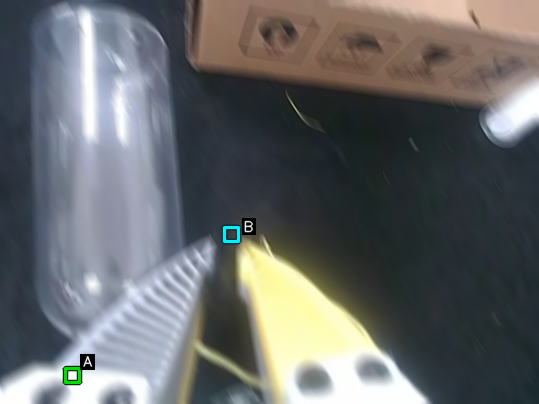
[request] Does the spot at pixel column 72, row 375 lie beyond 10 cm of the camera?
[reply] No.
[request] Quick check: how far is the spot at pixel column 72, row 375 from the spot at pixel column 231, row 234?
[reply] 8.9 cm.
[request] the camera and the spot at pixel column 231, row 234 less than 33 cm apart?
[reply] Yes.
